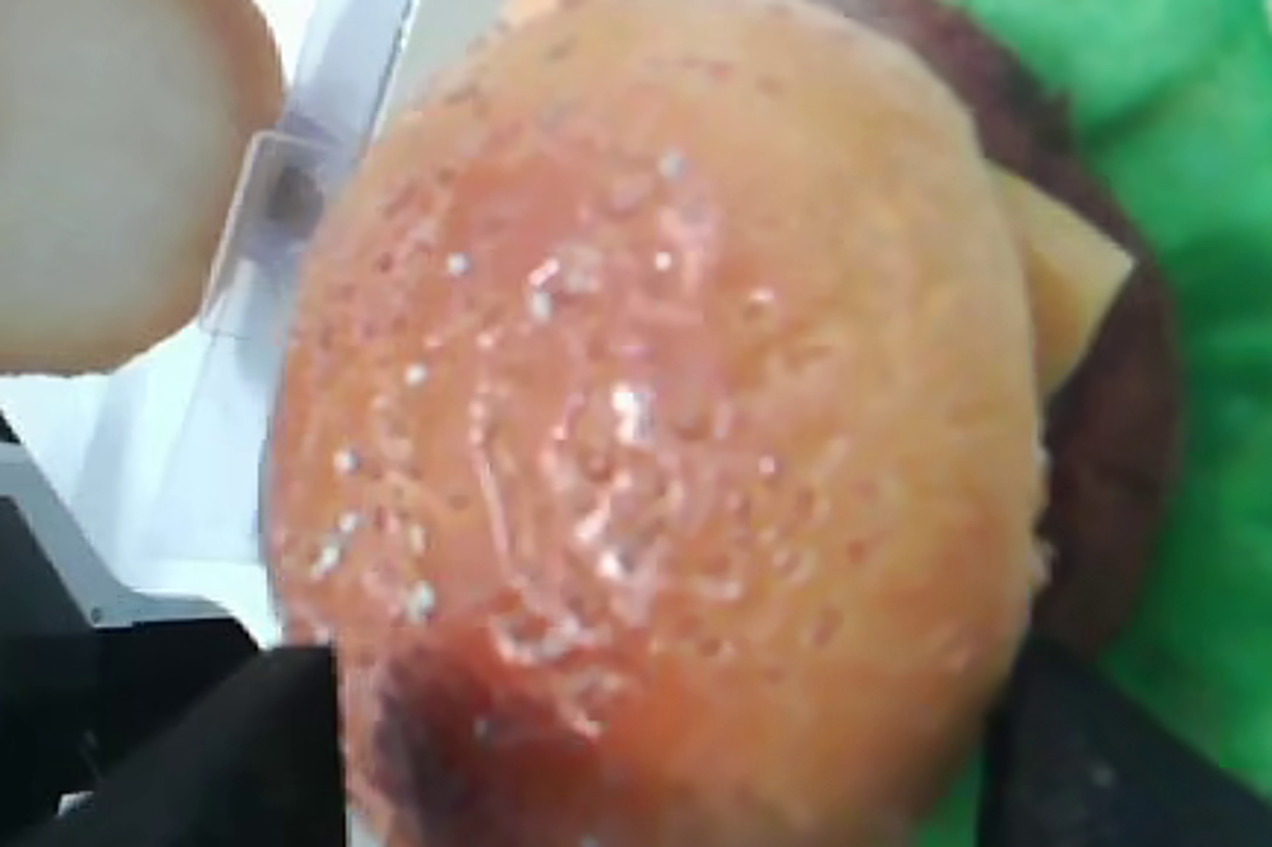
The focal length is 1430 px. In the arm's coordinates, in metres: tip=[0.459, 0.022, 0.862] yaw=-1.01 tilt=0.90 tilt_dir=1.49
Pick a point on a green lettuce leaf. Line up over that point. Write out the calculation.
Green lettuce leaf: pixel (1264, 162)
Where the gripper would land: (660, 734)
Gap right in the picture ≈ 0.035 m
Gap up in the picture ≈ 0.054 m
Picture right, in the arm's axes = (cos(yaw), sin(yaw)) = (cos(-1.01), sin(-1.01)) = (0.532, -0.847)
Picture up, in the arm's axes = (-sin(yaw), cos(yaw)) = (0.847, 0.532)
Move = gap right × picture right + gap up × picture up = 0.035 × (0.532, -0.847) + 0.054 × (0.847, 0.532) = (0.064, -0.001) m
Goal = tip + move = (0.459, 0.022) + (0.064, -0.001) = (0.523, 0.021) m
Distance to move = √(0.064² + (-0.001)²) = 0.064 m
Lined up to begin with (within 0.02 m)? 0.064 ≥ 0.02, so no
